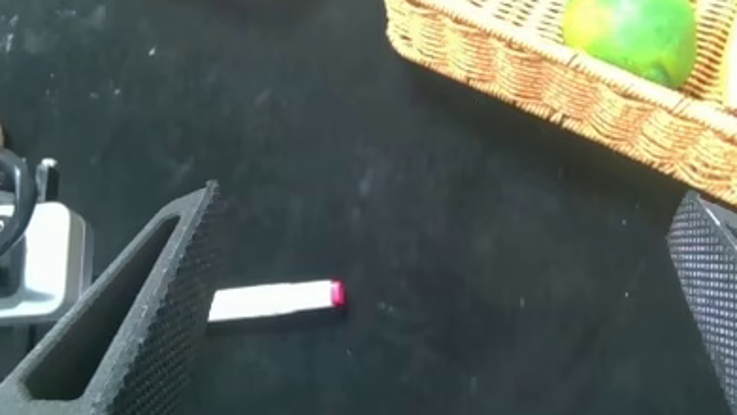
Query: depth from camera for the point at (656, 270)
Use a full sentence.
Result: The camera is separated from the point at (656, 270) by 31.7 centimeters.
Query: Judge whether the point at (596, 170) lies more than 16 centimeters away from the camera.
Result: yes
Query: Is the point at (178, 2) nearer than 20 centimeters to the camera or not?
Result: no
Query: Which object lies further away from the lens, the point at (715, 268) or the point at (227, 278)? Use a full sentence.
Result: Between the point at (227, 278) and the point at (715, 268), the one that lies farther from the camera is the point at (227, 278).
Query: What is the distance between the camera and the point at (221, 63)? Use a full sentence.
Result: From where the picture was taken, the point at (221, 63) is about 42.5 centimeters away.
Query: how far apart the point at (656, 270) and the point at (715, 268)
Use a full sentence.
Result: distance from the point at (656, 270) to the point at (715, 268) is roughly 22.7 centimeters
